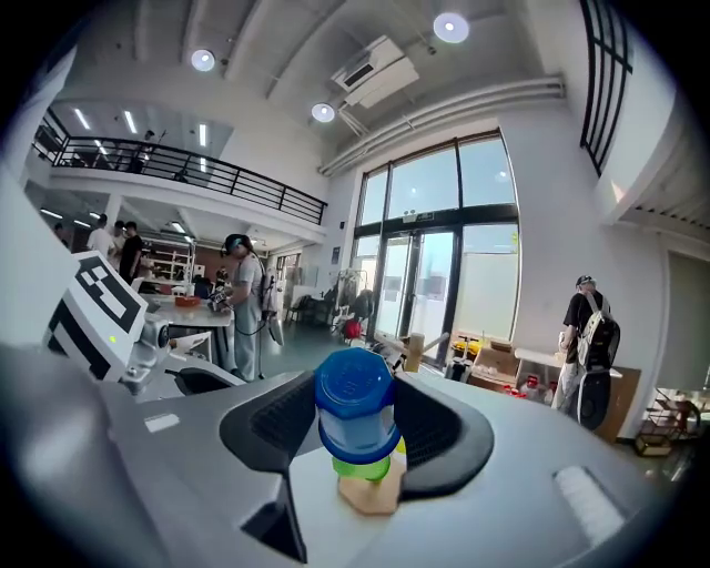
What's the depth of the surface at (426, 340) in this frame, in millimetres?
2685 millimetres
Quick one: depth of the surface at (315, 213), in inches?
179.2 inches
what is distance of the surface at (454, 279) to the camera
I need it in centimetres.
243.2 centimetres
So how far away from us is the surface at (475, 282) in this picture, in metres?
2.229 metres
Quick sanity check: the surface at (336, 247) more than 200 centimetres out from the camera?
Yes
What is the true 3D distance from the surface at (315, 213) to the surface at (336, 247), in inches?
54.6 inches
